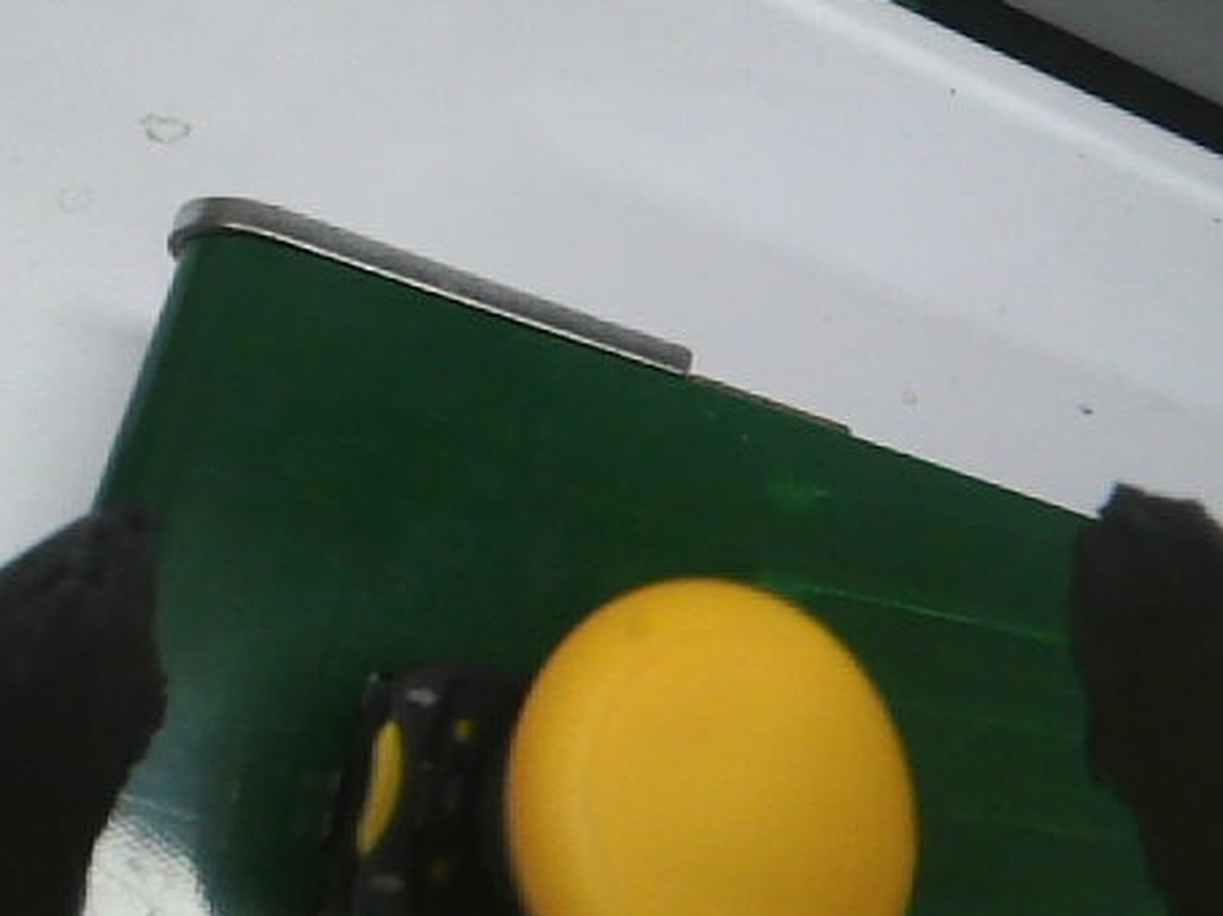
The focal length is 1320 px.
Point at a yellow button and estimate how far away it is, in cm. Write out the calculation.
Location: (708, 768)
Edges: (508, 787), (911, 787)
Span in pixels = 911 - 508 = 403 px
Real span ≈ 4.3 cm
Distance from the camera = focal length × real span / span in pixels = 1320 × 4.3 / 403 = 14.1 cm
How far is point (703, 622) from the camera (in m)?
0.137
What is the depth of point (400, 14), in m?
0.299
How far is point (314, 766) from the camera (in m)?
0.169
